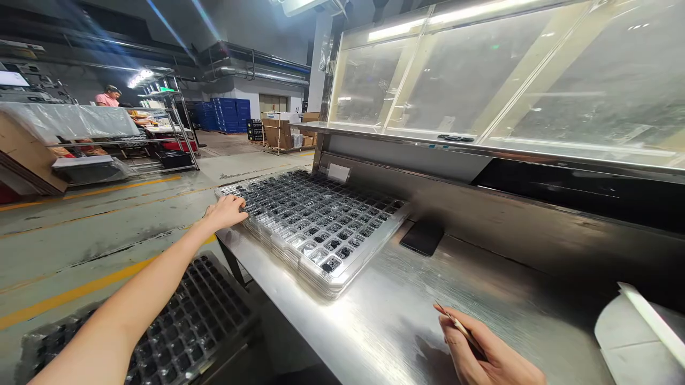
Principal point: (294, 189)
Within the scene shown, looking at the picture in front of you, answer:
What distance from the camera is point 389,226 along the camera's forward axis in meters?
0.47

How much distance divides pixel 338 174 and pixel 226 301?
81.1 centimetres

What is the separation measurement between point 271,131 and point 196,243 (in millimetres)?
4060

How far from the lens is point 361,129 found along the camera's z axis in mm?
575

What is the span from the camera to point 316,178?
747 millimetres

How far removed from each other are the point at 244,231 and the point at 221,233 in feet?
0.24

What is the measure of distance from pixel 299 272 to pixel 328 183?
17.45 inches

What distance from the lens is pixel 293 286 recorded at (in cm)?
36.2

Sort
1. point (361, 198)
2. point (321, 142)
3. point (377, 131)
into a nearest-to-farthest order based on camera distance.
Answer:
point (377, 131) → point (361, 198) → point (321, 142)

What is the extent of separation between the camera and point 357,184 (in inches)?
27.09

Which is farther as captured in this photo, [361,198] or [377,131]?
[361,198]

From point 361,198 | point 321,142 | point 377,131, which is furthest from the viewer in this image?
point 321,142

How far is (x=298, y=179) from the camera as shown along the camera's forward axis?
2.434 ft

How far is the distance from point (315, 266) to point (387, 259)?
22.5cm

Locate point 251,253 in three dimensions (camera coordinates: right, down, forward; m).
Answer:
(-0.116, 0.227, 0.445)

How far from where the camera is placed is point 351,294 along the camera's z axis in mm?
350

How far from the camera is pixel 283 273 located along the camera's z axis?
39.3 centimetres

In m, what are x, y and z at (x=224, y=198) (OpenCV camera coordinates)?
(-0.210, 0.034, 0.497)

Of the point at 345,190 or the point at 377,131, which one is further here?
the point at 345,190

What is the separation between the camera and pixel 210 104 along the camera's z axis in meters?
6.50

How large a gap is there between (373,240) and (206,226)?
1.339ft

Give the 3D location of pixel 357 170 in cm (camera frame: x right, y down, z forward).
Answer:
(25.1, -10.2, 66.5)
